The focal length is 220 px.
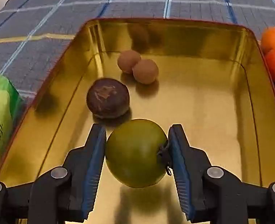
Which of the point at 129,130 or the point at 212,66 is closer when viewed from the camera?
the point at 129,130

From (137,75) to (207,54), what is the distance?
8.4 cm

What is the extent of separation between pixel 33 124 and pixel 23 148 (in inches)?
0.84

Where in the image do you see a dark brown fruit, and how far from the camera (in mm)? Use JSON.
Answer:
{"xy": [108, 98], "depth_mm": 187}

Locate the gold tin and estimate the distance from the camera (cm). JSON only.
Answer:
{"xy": [258, 117], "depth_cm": 17.0}

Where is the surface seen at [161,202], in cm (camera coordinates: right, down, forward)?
(1.7, 6.6, 15.3)

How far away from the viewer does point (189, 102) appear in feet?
0.669

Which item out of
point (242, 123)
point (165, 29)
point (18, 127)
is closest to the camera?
point (18, 127)

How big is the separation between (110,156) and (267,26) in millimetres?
292

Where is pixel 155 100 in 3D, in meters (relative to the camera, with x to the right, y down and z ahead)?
(0.017, -0.011, 0.209)

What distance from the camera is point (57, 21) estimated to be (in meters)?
0.319

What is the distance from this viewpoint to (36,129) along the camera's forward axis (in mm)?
159

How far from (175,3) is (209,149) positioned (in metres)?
0.252

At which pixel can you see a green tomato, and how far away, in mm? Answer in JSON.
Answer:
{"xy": [135, 154], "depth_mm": 112}

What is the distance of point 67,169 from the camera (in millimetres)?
82

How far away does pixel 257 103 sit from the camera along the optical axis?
17.3 cm

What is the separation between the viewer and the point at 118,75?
0.232m

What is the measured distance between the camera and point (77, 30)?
11.65 inches

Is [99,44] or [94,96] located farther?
[99,44]

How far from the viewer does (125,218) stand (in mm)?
148
